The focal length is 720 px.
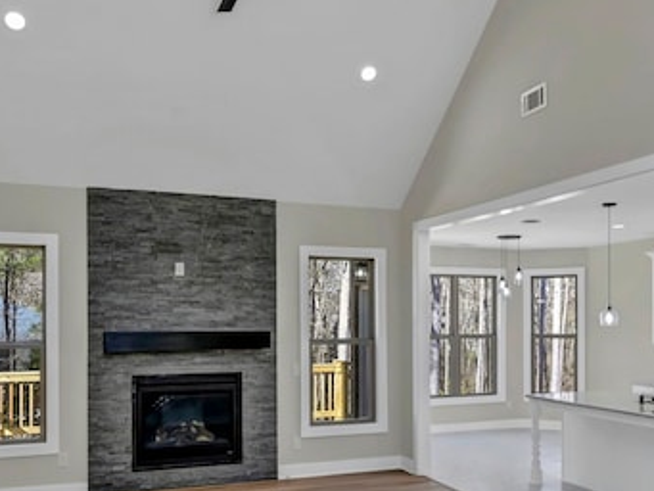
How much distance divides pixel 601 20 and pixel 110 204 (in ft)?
13.6

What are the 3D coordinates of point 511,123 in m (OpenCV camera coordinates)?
(1.39, -0.91, 5.51)

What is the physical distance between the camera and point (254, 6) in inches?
208

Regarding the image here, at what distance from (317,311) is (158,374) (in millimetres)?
1816

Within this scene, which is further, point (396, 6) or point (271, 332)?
point (271, 332)

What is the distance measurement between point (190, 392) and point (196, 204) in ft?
5.59

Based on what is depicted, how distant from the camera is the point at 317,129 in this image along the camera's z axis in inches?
250

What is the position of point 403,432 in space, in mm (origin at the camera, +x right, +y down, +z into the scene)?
(776, 1891, 7154)

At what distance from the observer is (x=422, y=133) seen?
6633mm

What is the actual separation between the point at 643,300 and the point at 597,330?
0.85 m

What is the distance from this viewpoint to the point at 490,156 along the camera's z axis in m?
5.80

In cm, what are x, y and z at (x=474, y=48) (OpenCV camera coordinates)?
(120, -159, 599)

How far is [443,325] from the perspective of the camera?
982 cm

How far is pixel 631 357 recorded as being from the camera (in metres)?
9.07

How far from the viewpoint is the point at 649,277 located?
353 inches

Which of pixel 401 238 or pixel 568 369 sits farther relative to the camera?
pixel 568 369

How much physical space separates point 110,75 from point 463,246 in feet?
18.2

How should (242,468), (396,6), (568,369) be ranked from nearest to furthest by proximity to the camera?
(396,6), (242,468), (568,369)

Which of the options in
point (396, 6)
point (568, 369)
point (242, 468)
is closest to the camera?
point (396, 6)

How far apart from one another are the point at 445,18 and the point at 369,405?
12.3 ft

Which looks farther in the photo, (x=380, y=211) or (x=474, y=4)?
(x=380, y=211)

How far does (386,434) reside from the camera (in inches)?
281

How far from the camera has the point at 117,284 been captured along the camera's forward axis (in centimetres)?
632
